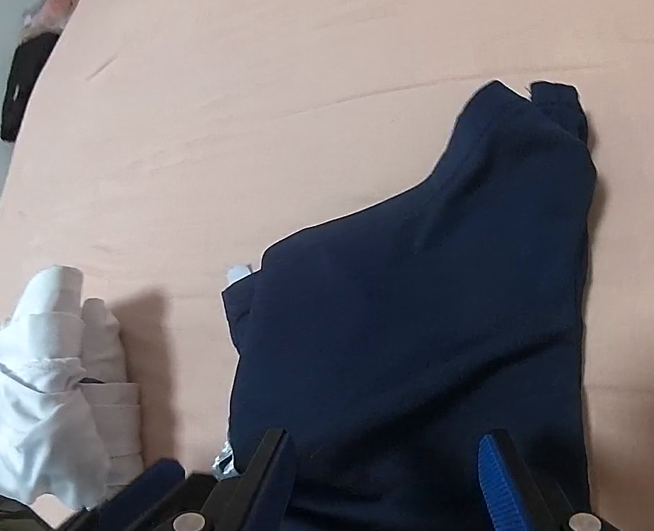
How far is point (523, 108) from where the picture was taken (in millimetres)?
169

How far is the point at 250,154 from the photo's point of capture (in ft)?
0.976

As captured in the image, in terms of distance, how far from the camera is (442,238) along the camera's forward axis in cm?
18.8

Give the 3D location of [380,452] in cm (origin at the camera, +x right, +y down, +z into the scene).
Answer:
(2.1, 7.9, 17.9)

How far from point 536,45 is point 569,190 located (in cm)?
9.4

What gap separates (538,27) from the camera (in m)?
0.198

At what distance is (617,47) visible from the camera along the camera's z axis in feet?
0.562

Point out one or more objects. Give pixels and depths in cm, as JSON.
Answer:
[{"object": "white garment", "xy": [43, 400], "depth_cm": 24.3}]

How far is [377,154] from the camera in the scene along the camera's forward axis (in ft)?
0.772

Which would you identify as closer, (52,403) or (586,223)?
(586,223)

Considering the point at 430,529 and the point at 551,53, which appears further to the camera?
the point at 551,53

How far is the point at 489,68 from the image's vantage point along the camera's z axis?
0.686 ft

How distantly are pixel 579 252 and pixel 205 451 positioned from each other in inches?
9.34

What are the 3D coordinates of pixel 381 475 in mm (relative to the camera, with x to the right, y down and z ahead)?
(21, 88, 176)

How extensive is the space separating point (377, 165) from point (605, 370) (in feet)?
0.489

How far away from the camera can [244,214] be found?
28.5 centimetres

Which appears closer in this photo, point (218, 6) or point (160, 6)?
point (218, 6)

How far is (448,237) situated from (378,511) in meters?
0.121
